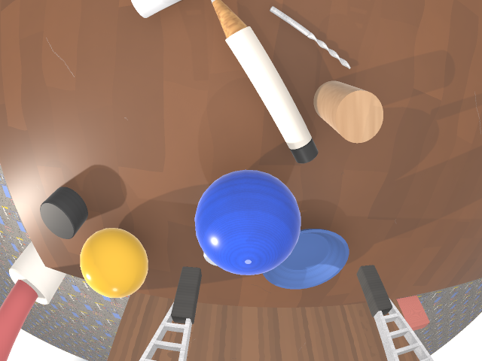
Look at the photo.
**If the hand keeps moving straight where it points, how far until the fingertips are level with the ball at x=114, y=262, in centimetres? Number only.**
2.9

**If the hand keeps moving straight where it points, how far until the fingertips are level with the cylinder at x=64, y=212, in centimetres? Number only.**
5.0

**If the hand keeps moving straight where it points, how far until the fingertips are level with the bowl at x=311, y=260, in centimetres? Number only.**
7.3

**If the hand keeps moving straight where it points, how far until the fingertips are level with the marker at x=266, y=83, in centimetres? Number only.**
6.2

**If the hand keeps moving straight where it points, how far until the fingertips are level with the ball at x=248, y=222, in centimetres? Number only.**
1.9

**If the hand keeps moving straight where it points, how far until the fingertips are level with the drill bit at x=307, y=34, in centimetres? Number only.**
7.5

